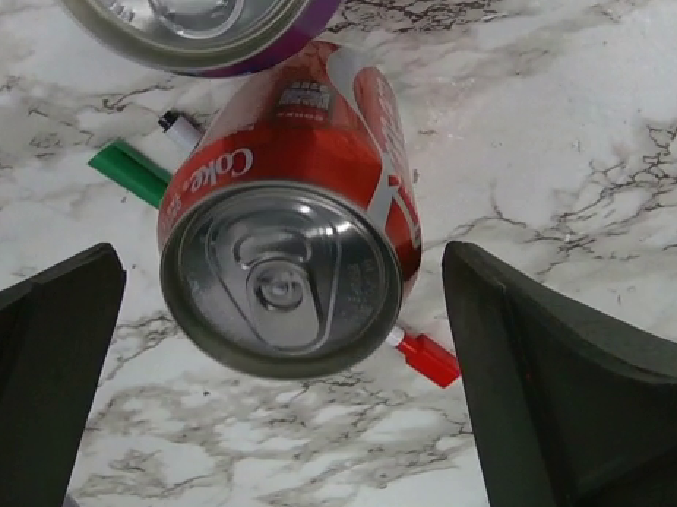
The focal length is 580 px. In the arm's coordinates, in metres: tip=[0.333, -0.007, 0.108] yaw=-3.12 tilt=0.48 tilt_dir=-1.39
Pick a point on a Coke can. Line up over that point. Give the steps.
Coke can: at (290, 230)
Going straight down, the gripper lands at: (281, 254)
Offset right in the picture ≈ 0.005 m
Offset up in the picture ≈ 0.019 m
Picture right, in the arm's axes = (cos(yaw), sin(yaw)) = (cos(-3.12), sin(-3.12)) = (-1.000, -0.022)
Picture up, in the arm's axes = (-sin(yaw), cos(yaw)) = (0.022, -1.000)
Move = offset right × picture right + offset up × picture up = 0.005 × (-1.000, -0.022) + 0.019 × (0.022, -1.000) = (-0.005, -0.019) m
New position = tip + move = (0.333, -0.007) + (-0.005, -0.019) = (0.328, -0.026) m
Distance to move = √((-0.005)² + (-0.019)²) = 0.01965 m
Lined up before the move (within 0.02 m)? 0.01965 < 0.02, so yes
